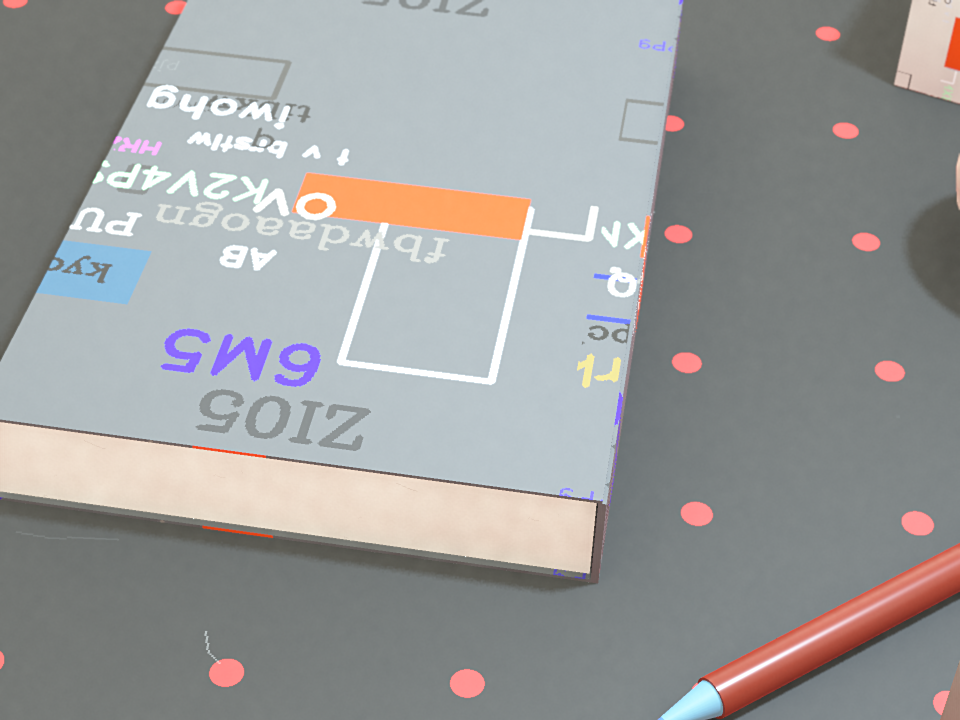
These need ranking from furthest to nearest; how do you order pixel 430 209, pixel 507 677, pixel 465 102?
pixel 465 102, pixel 430 209, pixel 507 677

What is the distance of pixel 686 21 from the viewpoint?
0.648 metres

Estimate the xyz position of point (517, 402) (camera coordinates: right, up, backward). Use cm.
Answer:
(1.0, -1.1, -46.2)

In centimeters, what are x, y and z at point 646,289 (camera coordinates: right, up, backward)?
(5.0, 2.1, -54.2)

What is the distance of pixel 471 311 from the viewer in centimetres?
48.7

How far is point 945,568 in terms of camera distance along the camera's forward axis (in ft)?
1.482

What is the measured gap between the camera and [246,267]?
1.634 feet

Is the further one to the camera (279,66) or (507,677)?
(279,66)

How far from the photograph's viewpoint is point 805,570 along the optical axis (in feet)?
1.522

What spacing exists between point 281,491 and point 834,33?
296 mm

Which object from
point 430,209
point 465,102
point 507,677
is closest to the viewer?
point 507,677

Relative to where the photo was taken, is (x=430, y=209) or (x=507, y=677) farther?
(x=430, y=209)

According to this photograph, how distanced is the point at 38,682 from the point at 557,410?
143 millimetres

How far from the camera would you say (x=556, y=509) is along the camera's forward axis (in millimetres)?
446

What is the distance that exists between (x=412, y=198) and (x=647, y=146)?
0.244ft

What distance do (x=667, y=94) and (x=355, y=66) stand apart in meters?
0.098

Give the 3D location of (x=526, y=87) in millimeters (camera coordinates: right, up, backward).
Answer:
(14, 84, -563)

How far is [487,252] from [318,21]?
0.127 meters

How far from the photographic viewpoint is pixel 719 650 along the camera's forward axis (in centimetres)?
44.5

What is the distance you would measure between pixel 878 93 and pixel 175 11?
247 mm

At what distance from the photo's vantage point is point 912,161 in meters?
0.591

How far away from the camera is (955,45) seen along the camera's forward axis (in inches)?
23.68
